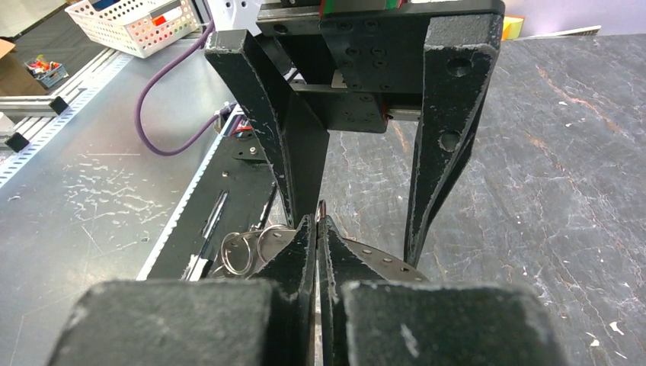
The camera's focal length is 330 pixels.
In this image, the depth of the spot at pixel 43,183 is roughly 52.0 centimeters.
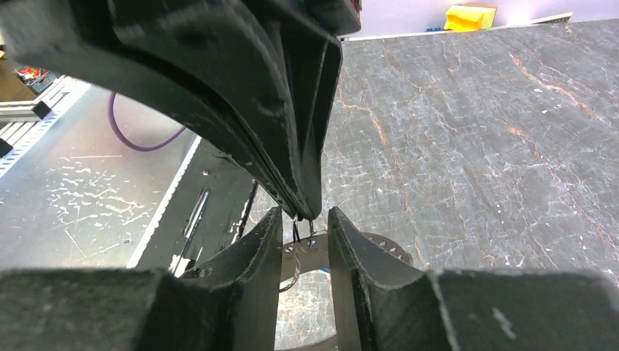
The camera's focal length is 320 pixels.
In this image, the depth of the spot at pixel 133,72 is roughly 7.0 centimeters.
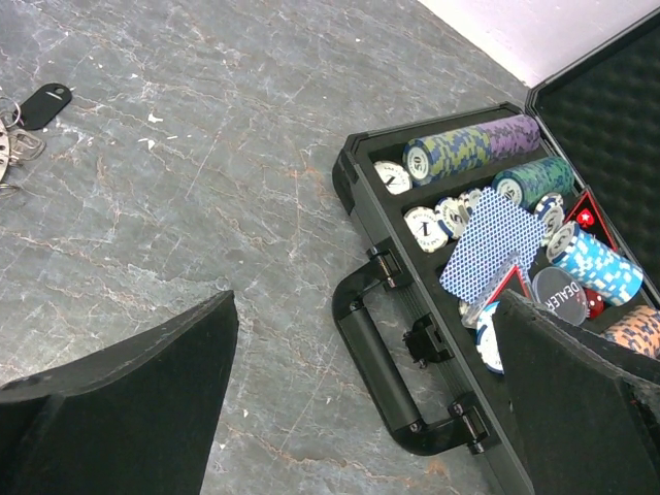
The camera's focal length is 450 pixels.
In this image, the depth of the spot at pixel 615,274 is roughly 33.6 centimeters.
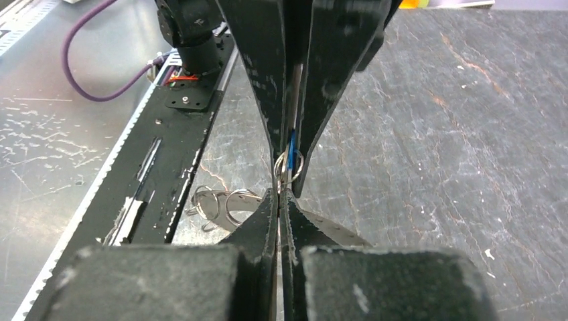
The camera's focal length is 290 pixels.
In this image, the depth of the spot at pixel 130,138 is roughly 42.1 centimeters.
